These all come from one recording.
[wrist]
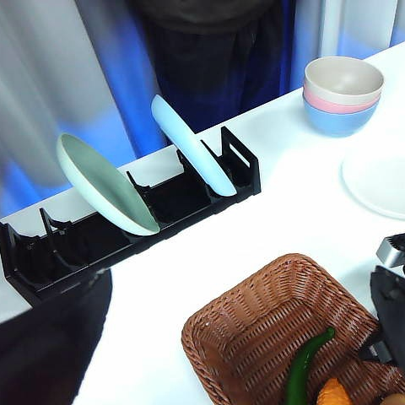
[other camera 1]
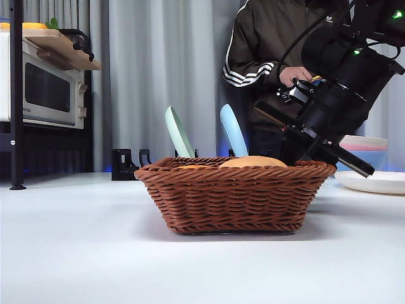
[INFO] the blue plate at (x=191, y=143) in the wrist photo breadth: 3.1 centimetres
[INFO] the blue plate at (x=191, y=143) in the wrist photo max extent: 19.1 centimetres
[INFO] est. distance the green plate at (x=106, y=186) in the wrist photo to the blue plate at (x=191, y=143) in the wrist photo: 14.1 centimetres
